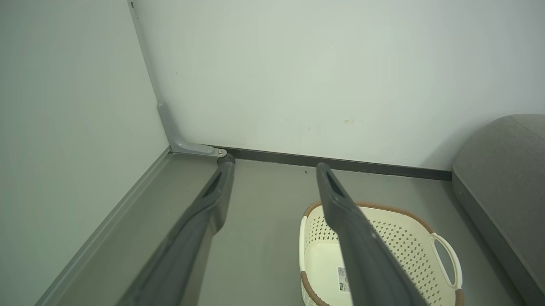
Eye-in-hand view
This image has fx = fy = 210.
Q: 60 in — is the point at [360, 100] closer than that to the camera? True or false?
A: true
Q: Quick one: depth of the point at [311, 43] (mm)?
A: approx. 552 mm
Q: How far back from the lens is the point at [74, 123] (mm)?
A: approx. 425 mm
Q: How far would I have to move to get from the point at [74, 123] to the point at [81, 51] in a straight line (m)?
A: approx. 0.157 m
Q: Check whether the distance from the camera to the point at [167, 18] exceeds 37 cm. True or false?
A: true
